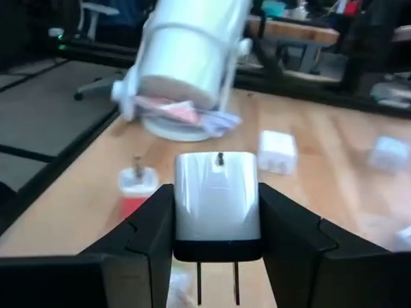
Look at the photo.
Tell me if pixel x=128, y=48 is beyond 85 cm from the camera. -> No.
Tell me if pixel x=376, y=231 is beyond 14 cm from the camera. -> Yes.
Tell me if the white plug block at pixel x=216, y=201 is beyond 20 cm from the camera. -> No.
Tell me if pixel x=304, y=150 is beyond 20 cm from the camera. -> Yes.
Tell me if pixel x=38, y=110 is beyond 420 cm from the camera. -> No.
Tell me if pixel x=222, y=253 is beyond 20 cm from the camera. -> No.
